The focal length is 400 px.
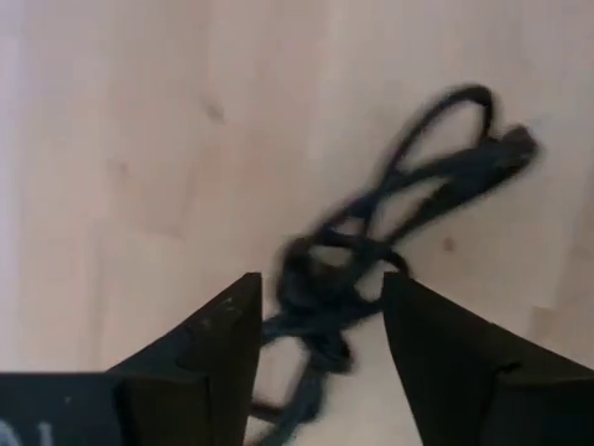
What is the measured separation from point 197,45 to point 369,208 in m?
0.088

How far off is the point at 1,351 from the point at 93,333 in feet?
0.184

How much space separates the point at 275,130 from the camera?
143 millimetres

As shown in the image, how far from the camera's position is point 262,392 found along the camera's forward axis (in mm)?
152

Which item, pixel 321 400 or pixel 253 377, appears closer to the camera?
pixel 253 377

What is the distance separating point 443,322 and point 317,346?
71 millimetres

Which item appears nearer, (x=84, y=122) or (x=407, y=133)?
(x=407, y=133)

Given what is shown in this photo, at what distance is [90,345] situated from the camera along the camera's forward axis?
6.72 inches

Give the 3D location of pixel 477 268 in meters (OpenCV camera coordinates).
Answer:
(0.058, 0.015, 0.130)

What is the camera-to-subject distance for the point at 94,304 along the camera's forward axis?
0.169m

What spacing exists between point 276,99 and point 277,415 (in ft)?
0.383

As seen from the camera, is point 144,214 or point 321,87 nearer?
point 321,87

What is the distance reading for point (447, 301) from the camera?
86 mm

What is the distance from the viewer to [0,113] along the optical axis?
174 mm

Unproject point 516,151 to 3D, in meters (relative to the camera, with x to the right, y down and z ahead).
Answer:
(0.064, -0.021, 0.118)

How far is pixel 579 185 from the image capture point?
0.120 m

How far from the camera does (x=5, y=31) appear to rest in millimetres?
171

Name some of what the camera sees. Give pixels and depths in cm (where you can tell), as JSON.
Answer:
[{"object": "knotted coil", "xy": [324, 268], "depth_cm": 13.8}, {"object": "black USB-C cable", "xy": [432, 174]}]
